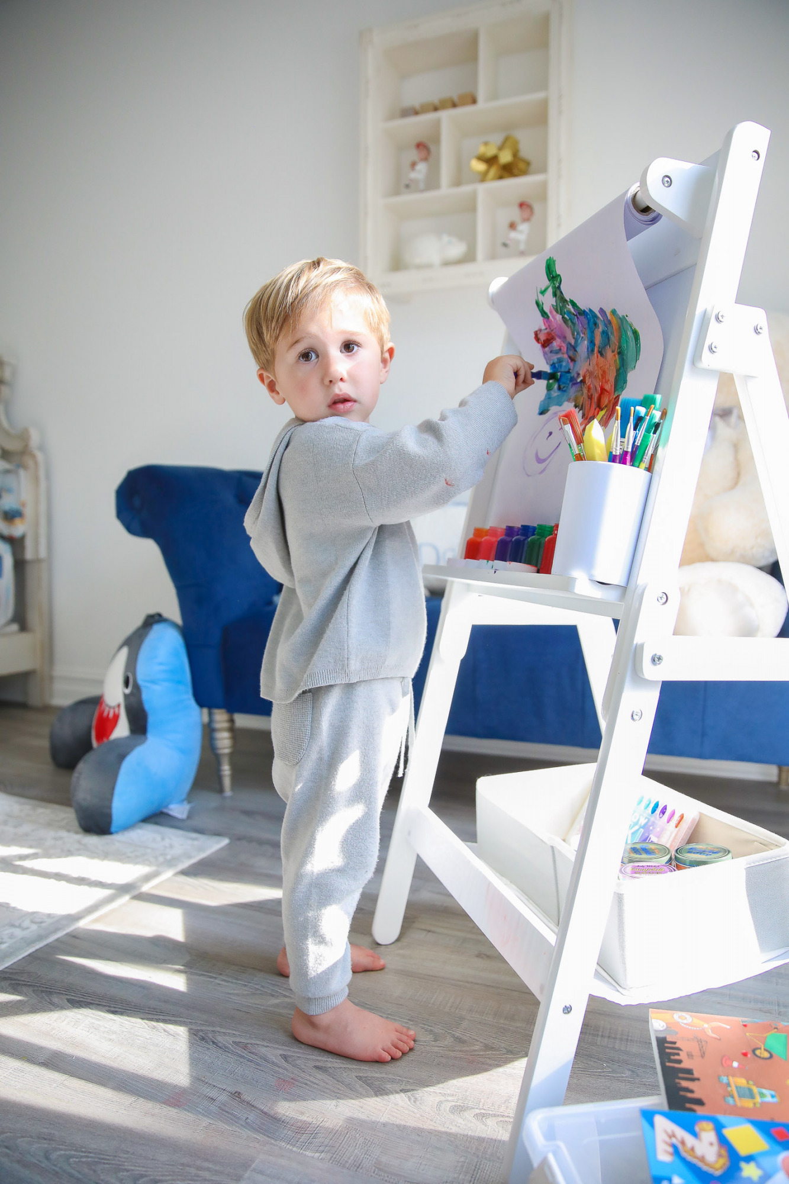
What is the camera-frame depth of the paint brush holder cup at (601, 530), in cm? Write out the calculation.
Edges: (611, 462), (590, 579)
Actual size across the view ≈ 9.5 cm
Apparent size = sqrt((611 - 590)^2 + (579 - 462)^2) = 119 px
Focal length ≈ 790 px
Distance = focal length * actual size / apparent size = 790 * 9.5 / 119 = 63.1 cm
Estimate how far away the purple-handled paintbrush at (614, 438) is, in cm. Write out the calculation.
Edges: (617, 406), (616, 463)
Actual size across the view ≈ 4.6 cm
Apparent size = sqrt((617 - 616)^2 + (463 - 406)^2) = 57 px
Distance = focal length * actual size / apparent size = 790 * 4.6 / 57 = 63.8 cm
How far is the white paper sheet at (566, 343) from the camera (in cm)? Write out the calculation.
Edges: (636, 186), (491, 515)
Actual size across the view ≈ 38.0 cm
Apparent size = sqrt((636 - 491)^2 + (515 - 186)^2) = 360 px
Distance = focal length * actual size / apparent size = 790 * 38.0 / 360 = 83.4 cm
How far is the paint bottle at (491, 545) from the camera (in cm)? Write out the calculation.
Edges: (496, 526), (484, 560)
Actual size across the view ≈ 4.1 cm
Apparent size = sqrt((496 - 484)^2 + (560 - 526)^2) = 36 px
Distance = focal length * actual size / apparent size = 790 * 4.1 / 36 = 90.0 cm
